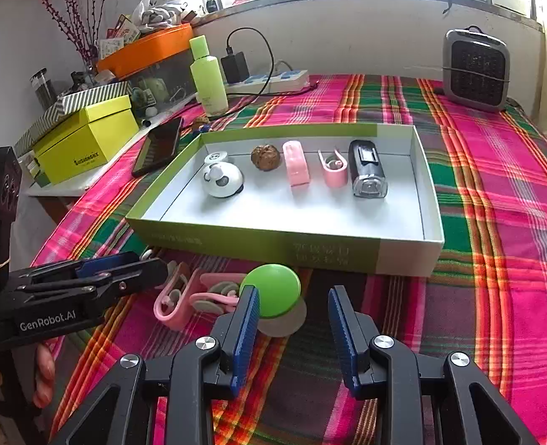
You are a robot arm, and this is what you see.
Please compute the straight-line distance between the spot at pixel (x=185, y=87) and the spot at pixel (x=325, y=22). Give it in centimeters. Taking depth into account, the spot at pixel (x=185, y=87) and the spot at pixel (x=325, y=22) are 41.1 cm apart.
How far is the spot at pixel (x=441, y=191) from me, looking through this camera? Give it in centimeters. In camera coordinates, the spot at pixel (x=441, y=191) has a depth of 19.0 cm.
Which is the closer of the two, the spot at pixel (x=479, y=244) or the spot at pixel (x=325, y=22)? When the spot at pixel (x=479, y=244) and the spot at pixel (x=325, y=22) are compared by distance to the camera, the closer is the spot at pixel (x=479, y=244).
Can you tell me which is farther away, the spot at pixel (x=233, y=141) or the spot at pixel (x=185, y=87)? Of the spot at pixel (x=233, y=141) and the spot at pixel (x=185, y=87), the more distant from the viewpoint is the spot at pixel (x=185, y=87).
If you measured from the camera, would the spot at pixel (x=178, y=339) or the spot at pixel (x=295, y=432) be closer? Between the spot at pixel (x=295, y=432) and the spot at pixel (x=178, y=339), the nearer to the camera turns out to be the spot at pixel (x=295, y=432).
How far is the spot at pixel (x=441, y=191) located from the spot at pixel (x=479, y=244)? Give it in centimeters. The vector from the spot at pixel (x=441, y=191) to the spot at pixel (x=479, y=244) has a length of 6.3 cm.
